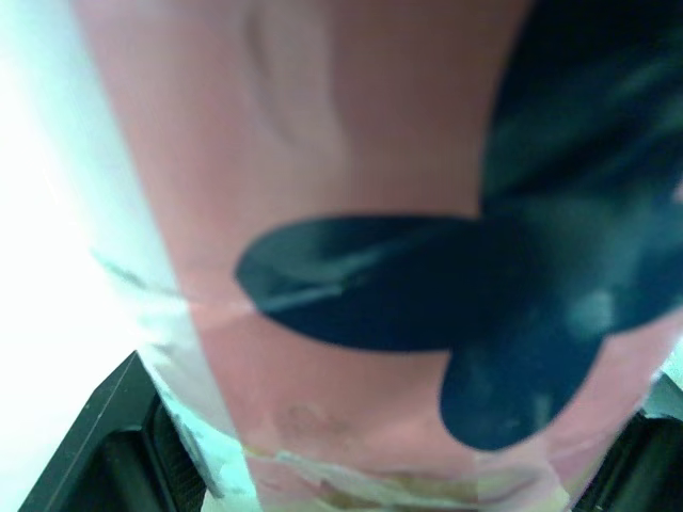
**Would you say pixel (133, 414) lies more than 9 cm from where the camera is?
(A) No
(B) Yes**
(A)

**Which is nearer to the camera, would you say: pixel (447, 157) or pixel (253, 202)?
(A) pixel (253, 202)
(B) pixel (447, 157)**
(B)

**What distance is pixel (177, 213) from the camera at?
(A) 59.2 cm
(B) 6.9 cm
(C) 28.8 cm
(D) 14.1 cm**
(B)

**How far does pixel (318, 24) lie from the point of view of this shot?
(A) 0.5 cm
(B) 4.2 cm
(C) 1.1 cm
(D) 2.1 cm**
(B)

